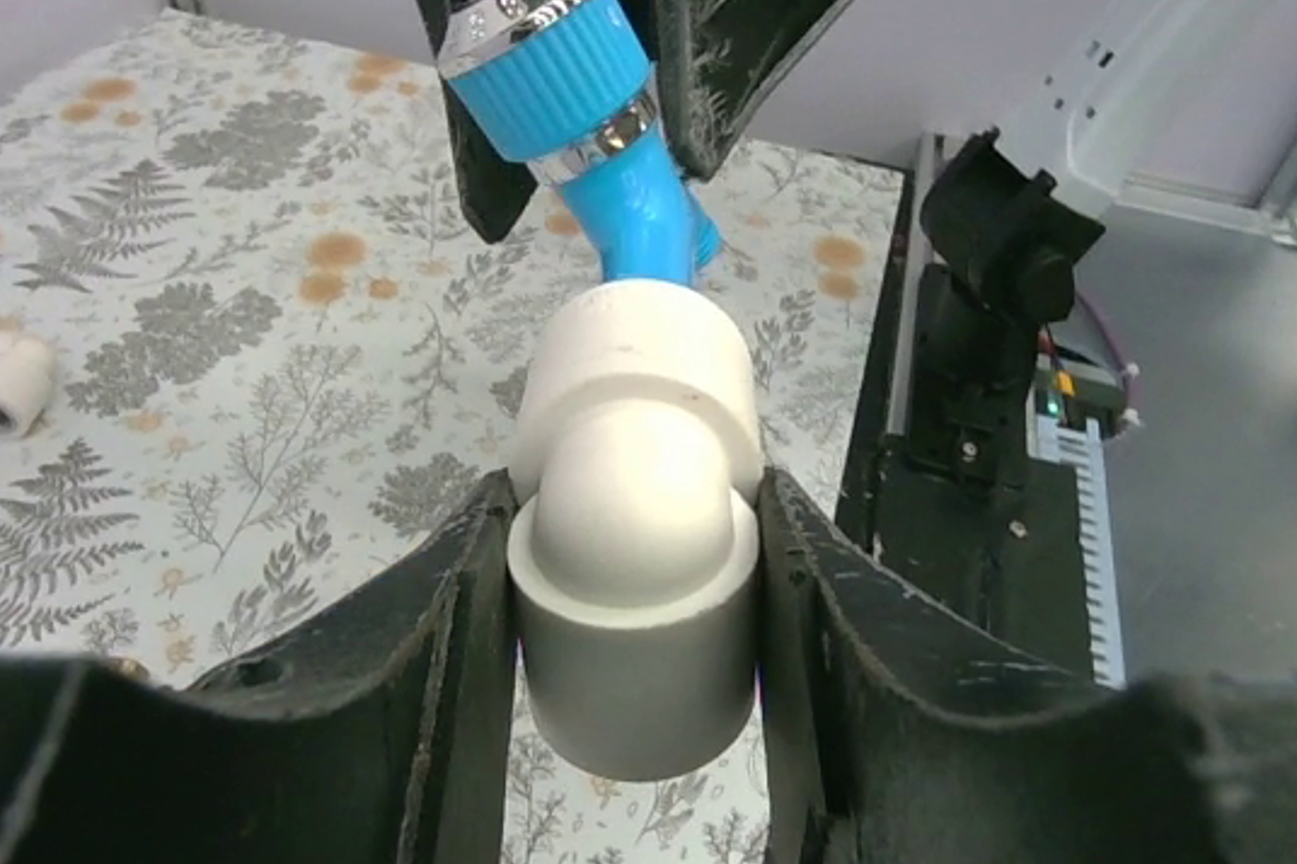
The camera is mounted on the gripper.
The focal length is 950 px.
Toward the white elbow fitting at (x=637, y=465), does the bright blue faucet need to move up or down in the image?
=> Down
From the camera's point of view, does the bright blue faucet need to move closer or farther to get to the white elbow fitting?
=> Closer
Based on the photo, is the white elbow fitting narrow enough to grip with fingers that open to 2cm? (Y/N)
=> N
